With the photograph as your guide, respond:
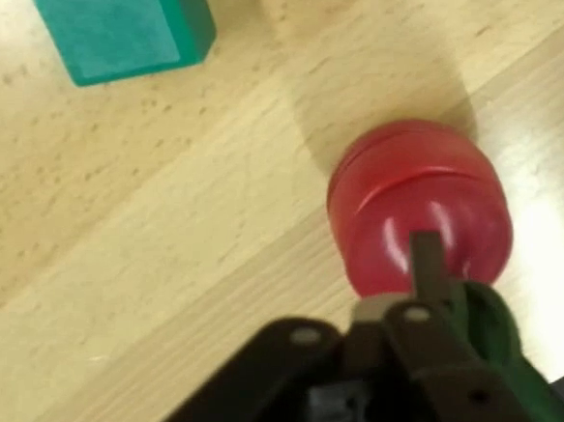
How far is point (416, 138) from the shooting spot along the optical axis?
0.623 ft

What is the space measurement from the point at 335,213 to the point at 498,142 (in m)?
0.062

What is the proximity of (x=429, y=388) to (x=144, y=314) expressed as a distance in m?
0.190

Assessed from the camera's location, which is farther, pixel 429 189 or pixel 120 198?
pixel 120 198

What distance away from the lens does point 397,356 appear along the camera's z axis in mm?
110

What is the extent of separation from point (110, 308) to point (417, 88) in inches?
5.38

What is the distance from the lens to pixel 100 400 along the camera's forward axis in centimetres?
29.6

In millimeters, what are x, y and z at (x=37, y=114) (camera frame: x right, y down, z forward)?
(-71, -28, 230)

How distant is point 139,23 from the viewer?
0.606 ft

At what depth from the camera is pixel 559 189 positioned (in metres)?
0.225

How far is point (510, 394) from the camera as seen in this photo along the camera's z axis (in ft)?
0.296

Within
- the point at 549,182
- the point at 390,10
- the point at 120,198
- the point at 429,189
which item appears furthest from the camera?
the point at 120,198

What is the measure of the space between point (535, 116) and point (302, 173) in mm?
76

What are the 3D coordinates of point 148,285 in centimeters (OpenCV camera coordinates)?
(-4.6, 2.7, 26.2)

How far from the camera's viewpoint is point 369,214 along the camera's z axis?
0.592 feet

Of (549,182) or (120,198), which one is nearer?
(549,182)

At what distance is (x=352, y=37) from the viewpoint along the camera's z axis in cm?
20.6

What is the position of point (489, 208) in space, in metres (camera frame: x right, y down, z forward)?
(0.053, -0.001, 0.179)

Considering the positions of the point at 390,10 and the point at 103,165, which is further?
the point at 103,165

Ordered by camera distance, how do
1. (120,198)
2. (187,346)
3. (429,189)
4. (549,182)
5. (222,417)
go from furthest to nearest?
(187,346)
(120,198)
(549,182)
(429,189)
(222,417)

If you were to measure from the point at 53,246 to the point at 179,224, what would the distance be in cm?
4.4

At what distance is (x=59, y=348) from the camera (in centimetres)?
28.2
